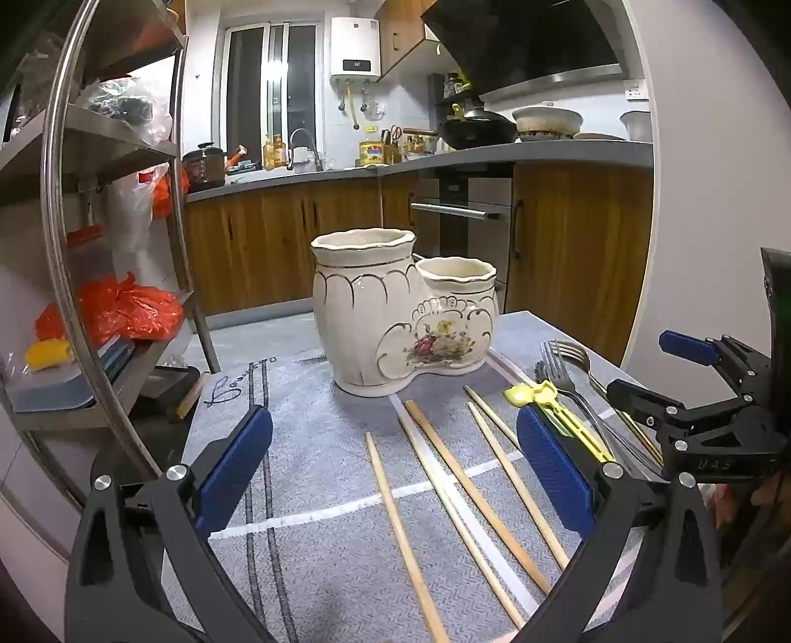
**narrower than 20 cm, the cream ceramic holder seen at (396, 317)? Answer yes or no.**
yes

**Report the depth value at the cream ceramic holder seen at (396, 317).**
23.0 cm

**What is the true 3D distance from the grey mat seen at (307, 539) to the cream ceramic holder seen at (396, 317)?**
16.7 cm

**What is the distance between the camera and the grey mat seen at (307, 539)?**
13.9 cm

